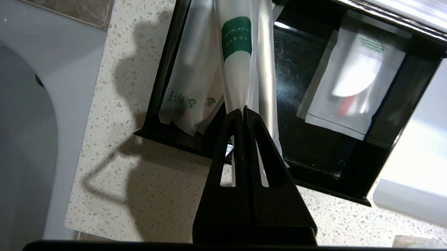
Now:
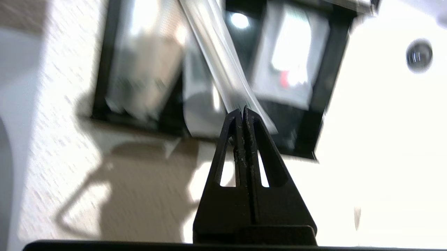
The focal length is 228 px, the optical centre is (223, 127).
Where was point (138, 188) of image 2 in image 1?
[175, 196]
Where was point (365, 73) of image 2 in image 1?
[434, 107]
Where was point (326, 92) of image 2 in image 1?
[388, 128]
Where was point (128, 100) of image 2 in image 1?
[178, 114]
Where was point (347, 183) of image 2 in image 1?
[391, 221]
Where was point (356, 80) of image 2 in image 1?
[421, 113]
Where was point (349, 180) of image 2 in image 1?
[393, 218]
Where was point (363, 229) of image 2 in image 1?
out of view
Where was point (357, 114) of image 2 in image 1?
[415, 150]
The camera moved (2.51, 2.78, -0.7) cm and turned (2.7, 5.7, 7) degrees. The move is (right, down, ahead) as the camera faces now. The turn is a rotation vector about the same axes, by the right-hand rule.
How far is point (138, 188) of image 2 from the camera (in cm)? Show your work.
In image 1: (175, 196)
Lens distortion: small
With the camera's turn undone = (175, 196) rotated by (-2.7, -5.7, -7) degrees = (160, 217)
Disparity in y = 217 − 188 = 29 px
Pixels from centre = 217 − 127 = 90 px
Depth = (focal length × move down − pixels from centre × move ahead) / disparity = (228 × 2.78 − 90 × (-0.7)) / 29 = (633.84 − (-63)) / 29 = 696.84 / 29 = 24.0 cm
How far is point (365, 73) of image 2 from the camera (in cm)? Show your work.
In image 1: (434, 107)
Lens distortion: small
With the camera's turn undone = (434, 107) rotated by (-2.7, -5.7, -7) degrees = (392, 97)
Disparity in x = 392 − 365 = 27 px
Pixels from centre = 392 − 223 = 169 px
Depth = (focal length × move right − pixels from centre × move ahead) / disparity = (228 × 2.51 − 169 × (-0.7)) / 27 = (572.28 − (-118.3)) / 27 = 690.58 / 27 = 25.6 cm
